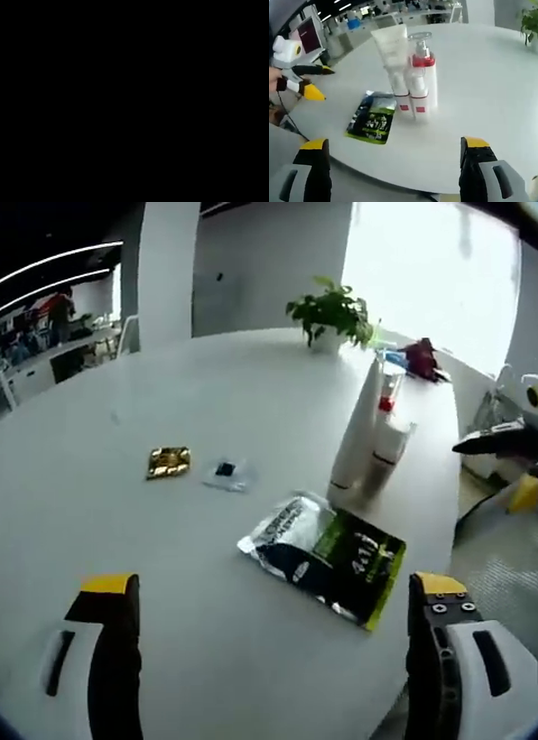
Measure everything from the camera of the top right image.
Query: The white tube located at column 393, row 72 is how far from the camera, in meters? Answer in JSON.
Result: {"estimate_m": 0.190}
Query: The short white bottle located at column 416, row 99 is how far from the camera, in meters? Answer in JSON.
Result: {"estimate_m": 0.195}
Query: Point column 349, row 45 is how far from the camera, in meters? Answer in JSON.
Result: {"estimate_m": 2.912}
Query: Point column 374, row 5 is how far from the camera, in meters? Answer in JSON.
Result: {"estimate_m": 3.157}
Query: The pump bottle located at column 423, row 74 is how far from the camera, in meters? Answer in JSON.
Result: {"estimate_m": 0.173}
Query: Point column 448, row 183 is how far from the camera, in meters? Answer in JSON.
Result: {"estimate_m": 0.152}
